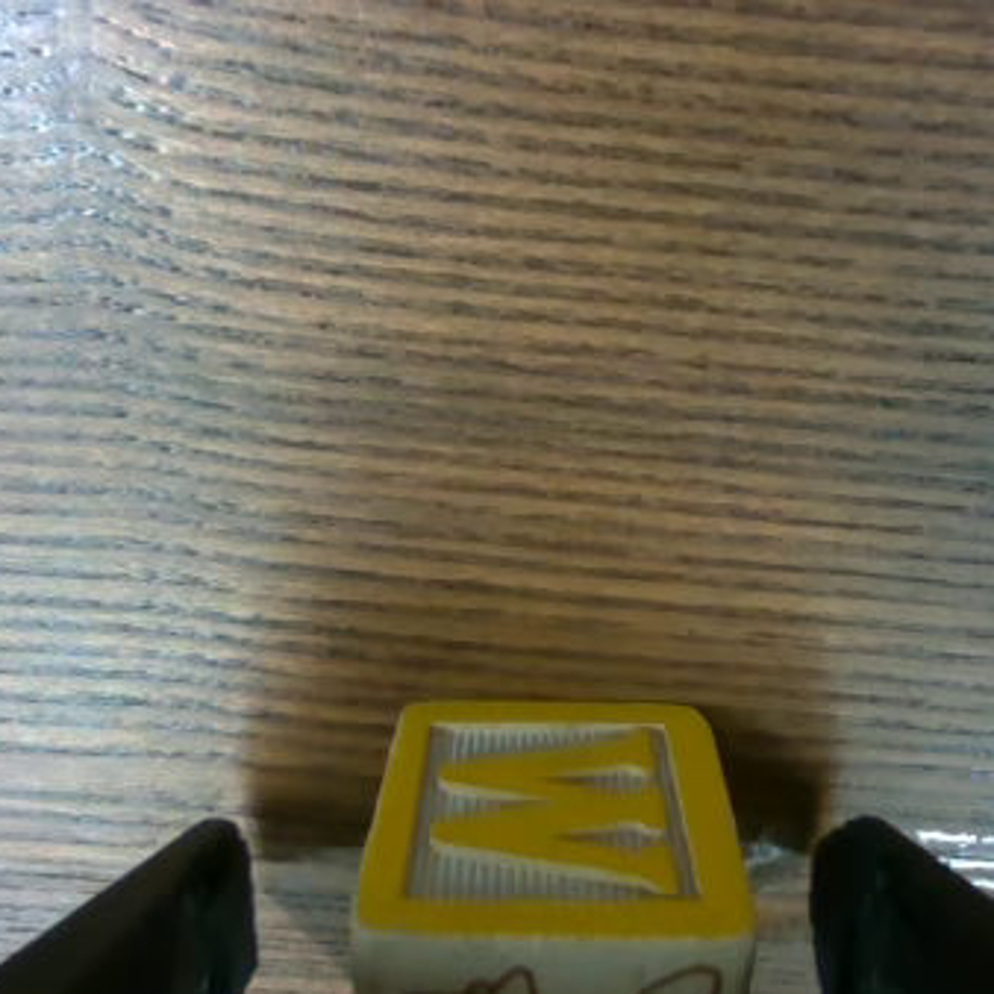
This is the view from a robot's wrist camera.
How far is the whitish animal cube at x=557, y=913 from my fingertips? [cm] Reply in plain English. The separation between the fingertips and the whitish animal cube at x=557, y=913 measures 2.7 cm.
